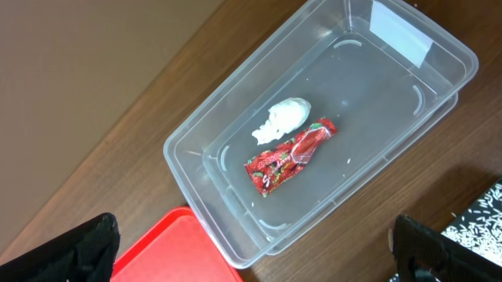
* **fingertips → the red wrapper @ (279, 163):** 30.2cm
